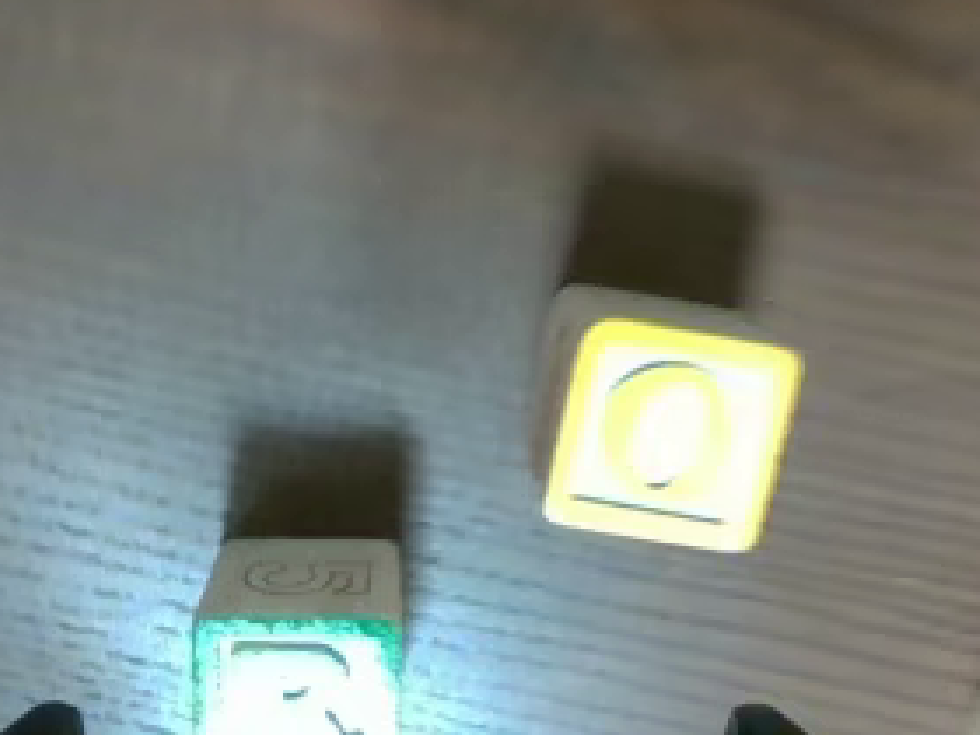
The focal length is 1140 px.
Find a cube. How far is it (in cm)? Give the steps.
Position in the image: (299, 617)
Endpoints: (194, 665), (400, 665)
Size in pixels = 400 − 194 = 206 px
True size ≈ 2.9 cm
Distance = focal length × true size / size in pixels = 1140 × 2.9 / 206 = 16.0 cm
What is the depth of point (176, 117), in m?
0.18
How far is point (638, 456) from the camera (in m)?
0.16
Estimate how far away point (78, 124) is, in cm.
17.7
